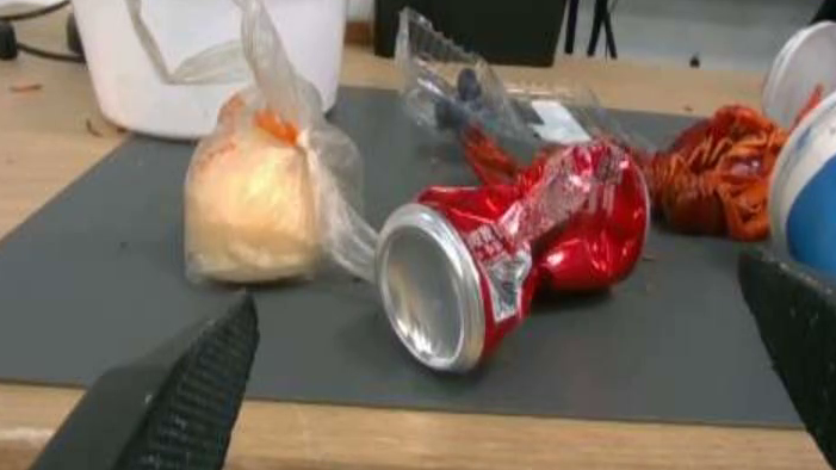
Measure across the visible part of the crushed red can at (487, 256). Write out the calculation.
Real size ≈ 13.3 cm
Edge pixels: (388, 315), (638, 167)
Size in pixels = sqrt((638 - 388)^2 + (315 - 167)^2) = 291 px
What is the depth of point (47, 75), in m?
0.513
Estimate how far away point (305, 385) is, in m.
0.231
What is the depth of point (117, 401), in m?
0.083
